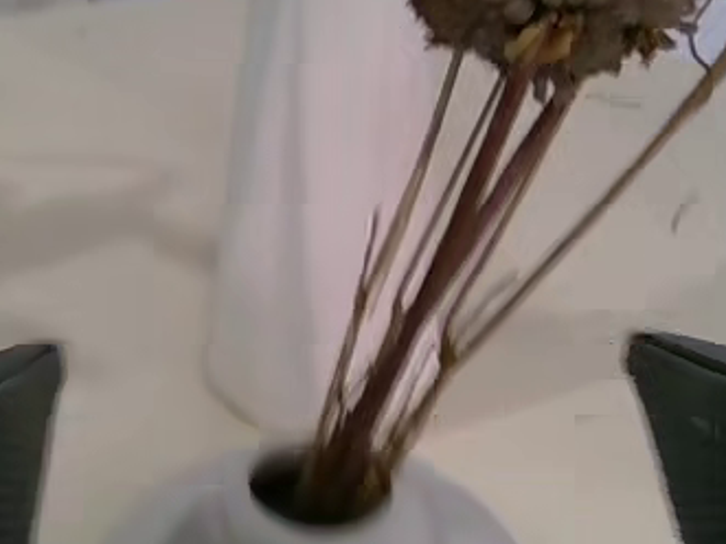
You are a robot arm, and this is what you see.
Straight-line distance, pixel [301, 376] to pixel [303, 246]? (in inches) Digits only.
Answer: 1.7
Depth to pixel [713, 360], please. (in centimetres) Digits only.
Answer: 9.1
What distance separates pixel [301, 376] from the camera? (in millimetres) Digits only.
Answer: 266
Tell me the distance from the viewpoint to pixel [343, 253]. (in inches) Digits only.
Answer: 9.8
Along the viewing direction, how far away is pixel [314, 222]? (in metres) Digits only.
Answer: 0.246
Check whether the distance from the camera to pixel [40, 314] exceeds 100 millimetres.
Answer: Yes
